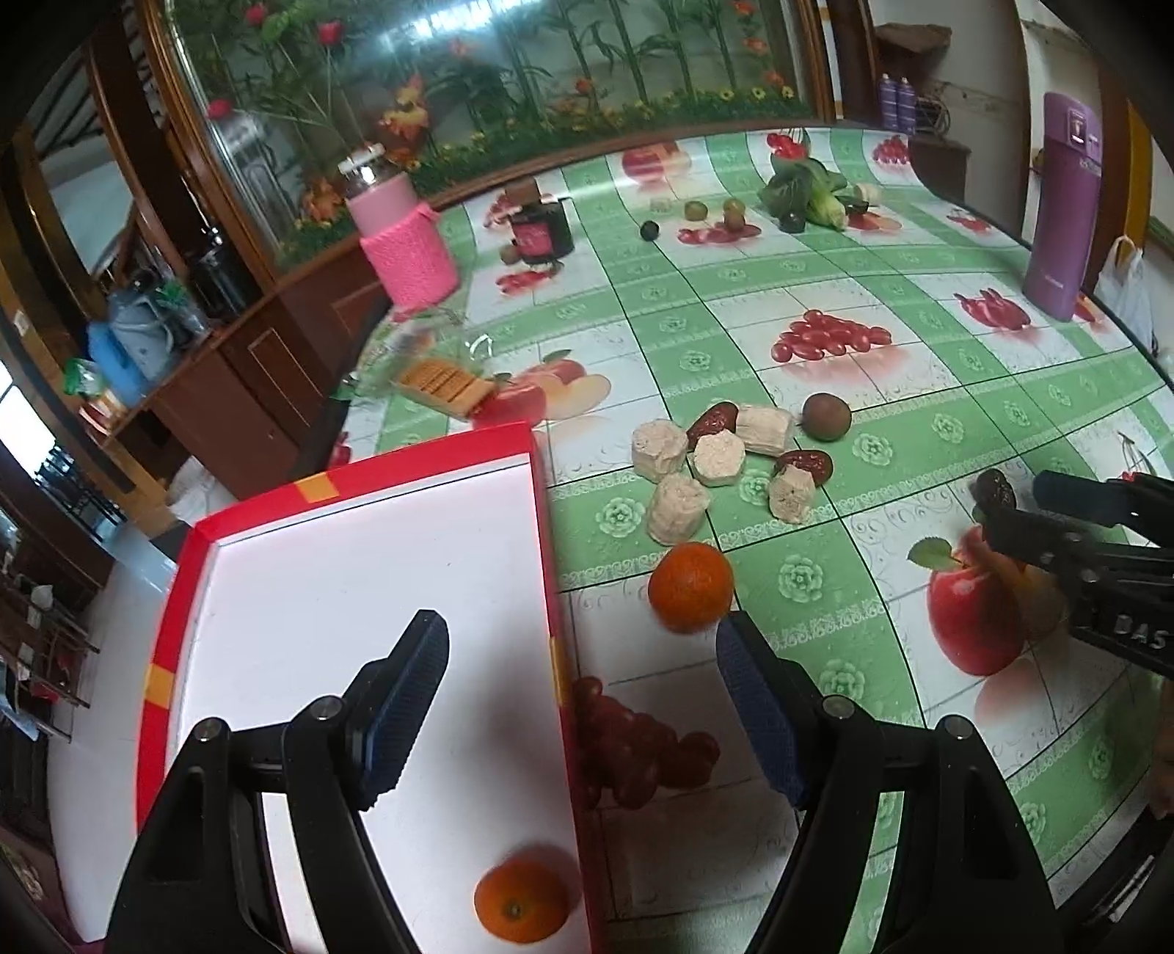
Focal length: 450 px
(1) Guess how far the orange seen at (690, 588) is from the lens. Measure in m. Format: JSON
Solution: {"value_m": 0.151}
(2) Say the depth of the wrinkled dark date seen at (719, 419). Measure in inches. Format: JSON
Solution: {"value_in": 8.3}
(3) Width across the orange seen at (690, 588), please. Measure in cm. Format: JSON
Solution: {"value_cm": 3.1}
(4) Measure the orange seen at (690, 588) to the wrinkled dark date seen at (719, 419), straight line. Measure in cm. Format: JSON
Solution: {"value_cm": 9.7}
